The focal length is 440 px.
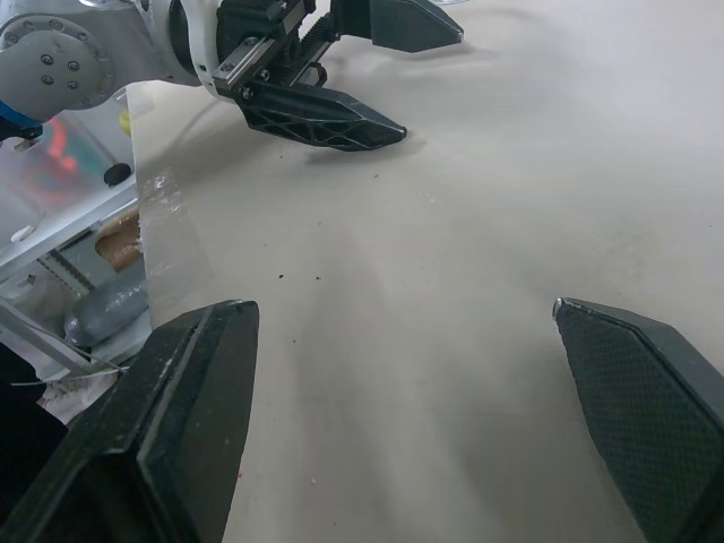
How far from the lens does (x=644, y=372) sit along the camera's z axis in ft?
0.225

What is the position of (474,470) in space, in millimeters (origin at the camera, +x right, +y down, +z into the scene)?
(23, 42, 93)

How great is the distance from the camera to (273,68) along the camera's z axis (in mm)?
207

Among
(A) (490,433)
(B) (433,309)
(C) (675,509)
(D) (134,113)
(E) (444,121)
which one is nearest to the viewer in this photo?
(C) (675,509)

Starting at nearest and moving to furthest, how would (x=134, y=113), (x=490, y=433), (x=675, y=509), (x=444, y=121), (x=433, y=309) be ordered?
1. (x=675, y=509)
2. (x=490, y=433)
3. (x=433, y=309)
4. (x=444, y=121)
5. (x=134, y=113)

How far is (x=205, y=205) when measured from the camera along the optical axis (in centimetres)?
20.2

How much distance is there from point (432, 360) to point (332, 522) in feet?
0.147

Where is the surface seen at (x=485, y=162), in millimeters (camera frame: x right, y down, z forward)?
(46, -41, 166)

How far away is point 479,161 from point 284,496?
131 mm

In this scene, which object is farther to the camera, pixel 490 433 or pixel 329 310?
pixel 329 310

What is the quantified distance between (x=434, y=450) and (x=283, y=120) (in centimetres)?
15.5

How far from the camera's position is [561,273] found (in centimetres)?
12.1

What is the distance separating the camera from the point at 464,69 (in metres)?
0.222

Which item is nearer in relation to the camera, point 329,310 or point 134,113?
point 329,310

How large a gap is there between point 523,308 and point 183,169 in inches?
7.82

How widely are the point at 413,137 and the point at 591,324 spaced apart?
130 millimetres

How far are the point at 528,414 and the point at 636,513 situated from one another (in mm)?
29

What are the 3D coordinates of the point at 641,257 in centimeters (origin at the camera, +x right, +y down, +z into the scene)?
(7.5, -0.4, 11.7)

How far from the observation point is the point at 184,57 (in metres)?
0.225

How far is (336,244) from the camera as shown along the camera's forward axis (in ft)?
0.529

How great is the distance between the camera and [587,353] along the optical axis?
3.37 inches

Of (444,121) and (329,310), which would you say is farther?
(444,121)

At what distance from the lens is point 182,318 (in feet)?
0.253
